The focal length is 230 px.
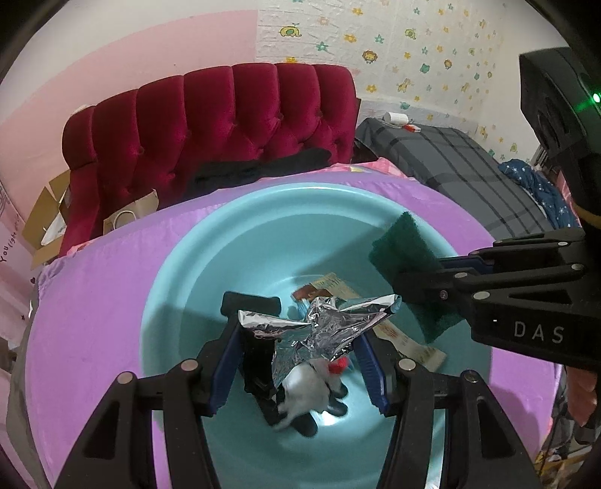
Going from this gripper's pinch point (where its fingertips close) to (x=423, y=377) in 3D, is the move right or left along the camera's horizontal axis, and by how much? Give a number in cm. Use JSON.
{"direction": "right", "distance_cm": 4.5}

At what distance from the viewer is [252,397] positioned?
18.1cm

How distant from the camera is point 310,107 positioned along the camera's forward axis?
78.6 centimetres

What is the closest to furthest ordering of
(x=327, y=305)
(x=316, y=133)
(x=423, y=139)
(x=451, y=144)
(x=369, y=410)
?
(x=327, y=305) → (x=369, y=410) → (x=316, y=133) → (x=423, y=139) → (x=451, y=144)

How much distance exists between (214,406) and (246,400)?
0.137 metres

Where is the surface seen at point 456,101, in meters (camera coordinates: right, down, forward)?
(1.213, -1.202, 1.124)

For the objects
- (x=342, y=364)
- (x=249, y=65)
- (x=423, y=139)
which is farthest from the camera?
(x=423, y=139)

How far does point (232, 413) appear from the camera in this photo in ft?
0.515

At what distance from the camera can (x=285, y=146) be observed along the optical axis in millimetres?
858

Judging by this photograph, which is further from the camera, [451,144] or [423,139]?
[451,144]

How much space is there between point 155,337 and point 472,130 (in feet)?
7.878

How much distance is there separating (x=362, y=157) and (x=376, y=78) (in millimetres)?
483

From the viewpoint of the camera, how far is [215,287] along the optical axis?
0.630ft

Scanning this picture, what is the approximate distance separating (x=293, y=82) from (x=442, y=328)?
950 millimetres

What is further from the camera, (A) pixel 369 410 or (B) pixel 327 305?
(A) pixel 369 410

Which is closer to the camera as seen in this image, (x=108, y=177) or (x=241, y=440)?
(x=241, y=440)

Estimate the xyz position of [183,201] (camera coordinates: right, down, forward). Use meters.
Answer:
(-0.347, -0.180, 0.630)

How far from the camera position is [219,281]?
19.6 cm

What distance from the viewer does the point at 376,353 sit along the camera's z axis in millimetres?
84

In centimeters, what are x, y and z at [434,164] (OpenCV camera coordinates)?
(64.1, -44.5, 87.4)

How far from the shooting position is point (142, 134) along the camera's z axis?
1.950 feet

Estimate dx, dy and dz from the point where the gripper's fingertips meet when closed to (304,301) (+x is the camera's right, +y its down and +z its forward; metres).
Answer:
(0.008, 0.008, 0.107)

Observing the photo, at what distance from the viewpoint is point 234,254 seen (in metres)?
0.205

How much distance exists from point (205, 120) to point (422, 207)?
2.475 feet

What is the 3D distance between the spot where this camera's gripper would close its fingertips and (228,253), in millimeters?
101

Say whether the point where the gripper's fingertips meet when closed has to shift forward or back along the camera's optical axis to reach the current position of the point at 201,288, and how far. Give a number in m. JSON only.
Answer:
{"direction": "forward", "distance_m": 0.049}

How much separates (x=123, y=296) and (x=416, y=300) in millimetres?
299
